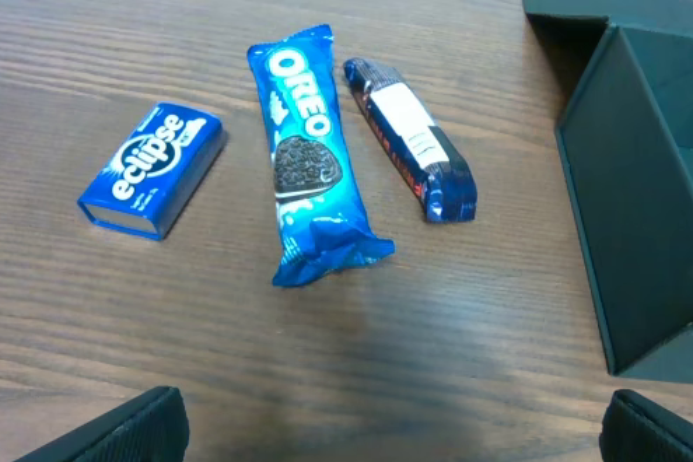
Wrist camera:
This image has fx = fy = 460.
gripper has to go right for the Oreo pack seen at (329, 242)? Answer: No.
would 0.08 m of forward travel leave the gripper short of the Oreo pack seen at (329, 242) Answer: Yes.
